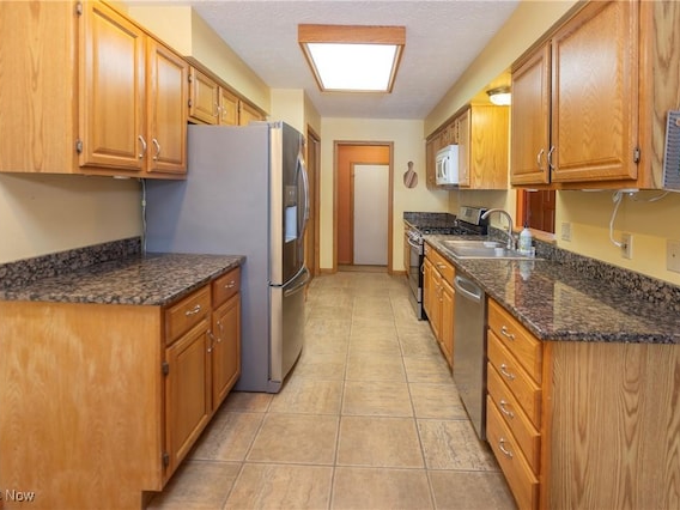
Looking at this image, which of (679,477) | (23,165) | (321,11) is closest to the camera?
(679,477)

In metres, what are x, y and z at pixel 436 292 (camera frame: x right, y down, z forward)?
(0.78, 0.31, 3.99)

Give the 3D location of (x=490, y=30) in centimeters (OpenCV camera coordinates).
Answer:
(101, -151, 329)

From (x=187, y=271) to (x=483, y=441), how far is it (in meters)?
1.73

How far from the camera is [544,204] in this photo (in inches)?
133

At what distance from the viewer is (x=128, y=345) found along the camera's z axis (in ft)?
6.27

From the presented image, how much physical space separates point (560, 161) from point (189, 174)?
2.07 meters

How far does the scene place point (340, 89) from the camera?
462 centimetres

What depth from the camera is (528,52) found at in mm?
2594

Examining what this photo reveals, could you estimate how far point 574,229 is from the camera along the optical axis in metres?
2.64

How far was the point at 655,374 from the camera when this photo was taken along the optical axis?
5.03ft

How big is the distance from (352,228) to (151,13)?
5.83 m

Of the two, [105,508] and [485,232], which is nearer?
[105,508]

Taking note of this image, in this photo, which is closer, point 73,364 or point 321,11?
point 73,364

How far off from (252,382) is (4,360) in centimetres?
147

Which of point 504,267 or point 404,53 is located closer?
point 504,267

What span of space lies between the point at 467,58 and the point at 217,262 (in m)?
2.66

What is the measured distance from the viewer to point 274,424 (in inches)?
108

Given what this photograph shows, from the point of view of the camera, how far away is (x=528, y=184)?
2.50m

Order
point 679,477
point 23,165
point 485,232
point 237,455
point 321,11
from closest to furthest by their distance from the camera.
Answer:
point 679,477, point 23,165, point 237,455, point 321,11, point 485,232

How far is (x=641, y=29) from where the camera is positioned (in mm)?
1519

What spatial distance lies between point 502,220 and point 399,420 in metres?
2.16

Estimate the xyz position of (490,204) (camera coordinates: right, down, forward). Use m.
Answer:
(1.42, -0.48, 4.63)
